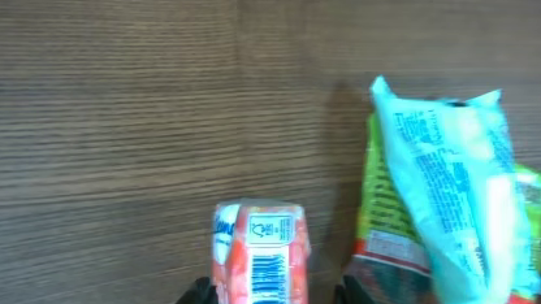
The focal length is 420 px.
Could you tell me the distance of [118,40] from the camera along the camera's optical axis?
0.666ft

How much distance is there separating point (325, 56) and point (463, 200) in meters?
0.105

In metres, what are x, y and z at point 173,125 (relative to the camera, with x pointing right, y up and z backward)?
(-0.047, 0.013, -0.207)

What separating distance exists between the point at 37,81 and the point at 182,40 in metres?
0.069

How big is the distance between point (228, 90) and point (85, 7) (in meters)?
0.077

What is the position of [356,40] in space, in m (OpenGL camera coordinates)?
(0.050, 0.065, -0.244)

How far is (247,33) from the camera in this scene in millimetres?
224

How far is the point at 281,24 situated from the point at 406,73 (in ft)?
0.269

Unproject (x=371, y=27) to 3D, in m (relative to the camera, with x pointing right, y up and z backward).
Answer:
(0.060, 0.073, -0.248)

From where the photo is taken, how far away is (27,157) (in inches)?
7.33

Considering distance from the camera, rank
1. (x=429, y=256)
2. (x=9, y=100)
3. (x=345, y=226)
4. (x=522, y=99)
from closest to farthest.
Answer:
1. (x=9, y=100)
2. (x=429, y=256)
3. (x=345, y=226)
4. (x=522, y=99)

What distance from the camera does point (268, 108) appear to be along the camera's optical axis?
0.731 feet

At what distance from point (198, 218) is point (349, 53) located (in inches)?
4.91

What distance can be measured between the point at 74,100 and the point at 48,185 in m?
0.040

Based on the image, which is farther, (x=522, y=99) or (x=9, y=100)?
(x=522, y=99)

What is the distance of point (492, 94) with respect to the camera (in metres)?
0.238

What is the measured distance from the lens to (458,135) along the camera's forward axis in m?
0.208

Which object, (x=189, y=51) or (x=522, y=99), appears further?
(x=522, y=99)

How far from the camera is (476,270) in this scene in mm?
193

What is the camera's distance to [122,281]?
193 millimetres

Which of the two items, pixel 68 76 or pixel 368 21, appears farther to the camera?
pixel 368 21

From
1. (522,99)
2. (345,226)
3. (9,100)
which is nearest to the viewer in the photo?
(9,100)

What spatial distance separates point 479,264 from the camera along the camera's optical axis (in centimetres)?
19.4
